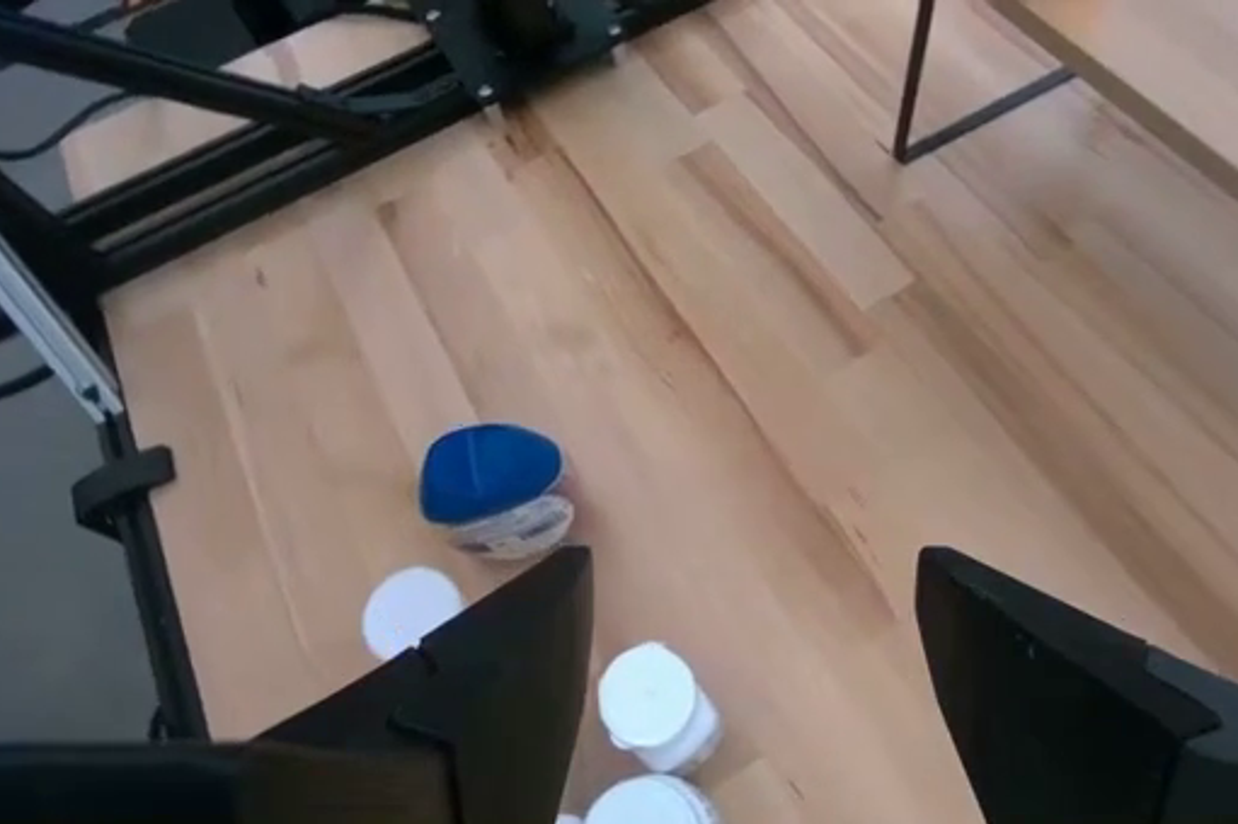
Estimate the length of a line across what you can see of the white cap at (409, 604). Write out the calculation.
True size ≈ 4.4 cm
Edge pixels: (365, 638), (446, 577)
Size in the image = √((446 − 365)² + (638 − 577)²) = 101 px
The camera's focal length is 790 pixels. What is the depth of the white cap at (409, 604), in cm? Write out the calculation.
Distance = focal length × true size ÷ size in the image = 790 × 4.4 ÷ 101 = 34.4 cm
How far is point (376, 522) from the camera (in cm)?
45.2
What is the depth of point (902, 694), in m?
0.383
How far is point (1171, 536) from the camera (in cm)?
40.3
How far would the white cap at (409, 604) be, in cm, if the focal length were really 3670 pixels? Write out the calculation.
Distance = focal length × true size ÷ size in the image = 3670 × 4.4 ÷ 101 = 159.9 cm
